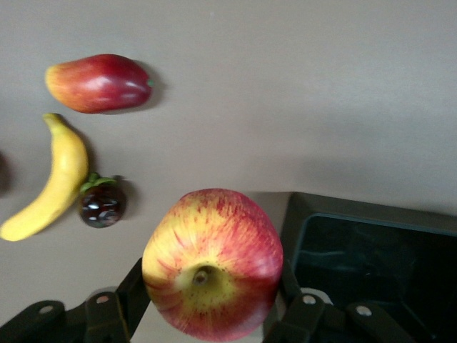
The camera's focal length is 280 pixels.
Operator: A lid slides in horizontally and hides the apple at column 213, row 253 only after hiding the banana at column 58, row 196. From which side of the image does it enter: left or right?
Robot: left
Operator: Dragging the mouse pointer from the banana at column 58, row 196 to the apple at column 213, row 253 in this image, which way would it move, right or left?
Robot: right
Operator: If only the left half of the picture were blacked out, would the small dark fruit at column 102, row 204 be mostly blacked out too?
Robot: yes
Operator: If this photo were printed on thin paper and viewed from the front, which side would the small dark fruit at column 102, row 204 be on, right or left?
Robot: left
